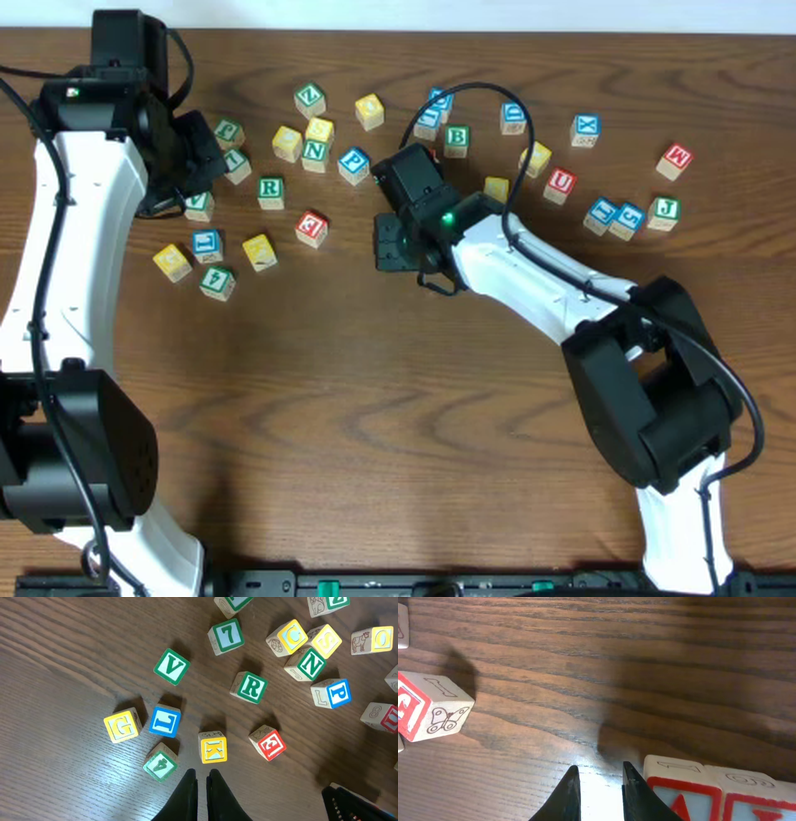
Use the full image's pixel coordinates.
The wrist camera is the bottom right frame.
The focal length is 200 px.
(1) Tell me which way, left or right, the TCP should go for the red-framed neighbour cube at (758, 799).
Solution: right
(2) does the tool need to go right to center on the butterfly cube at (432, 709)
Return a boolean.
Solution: false
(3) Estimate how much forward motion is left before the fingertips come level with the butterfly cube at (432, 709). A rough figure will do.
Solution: 0.03 m
